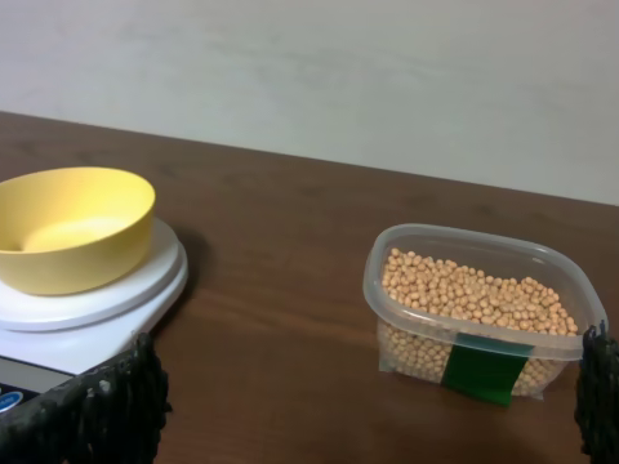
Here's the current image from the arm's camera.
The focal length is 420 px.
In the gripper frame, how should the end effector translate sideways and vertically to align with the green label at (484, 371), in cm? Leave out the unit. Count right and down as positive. 7.5, 12.1
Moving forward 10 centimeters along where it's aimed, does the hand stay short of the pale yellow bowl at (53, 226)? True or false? true
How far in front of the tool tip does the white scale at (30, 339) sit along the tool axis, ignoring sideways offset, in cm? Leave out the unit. 13.3
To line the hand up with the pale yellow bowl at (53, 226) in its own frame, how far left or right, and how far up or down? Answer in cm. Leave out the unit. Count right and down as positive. -23.7, 5.7
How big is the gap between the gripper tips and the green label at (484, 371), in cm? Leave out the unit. 19.4
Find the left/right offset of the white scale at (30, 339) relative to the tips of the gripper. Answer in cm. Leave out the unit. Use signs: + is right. -20.9
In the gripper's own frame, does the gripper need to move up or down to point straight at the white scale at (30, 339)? down
